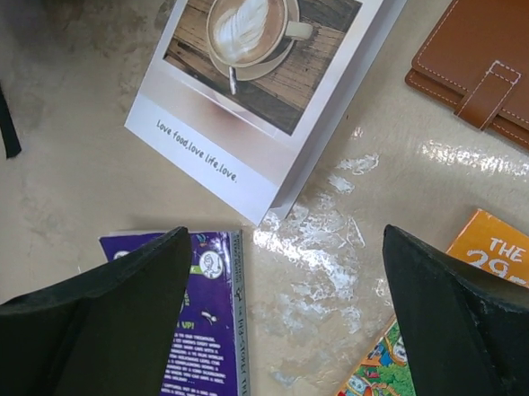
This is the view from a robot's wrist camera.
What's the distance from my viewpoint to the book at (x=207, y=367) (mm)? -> 301
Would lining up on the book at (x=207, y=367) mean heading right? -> no
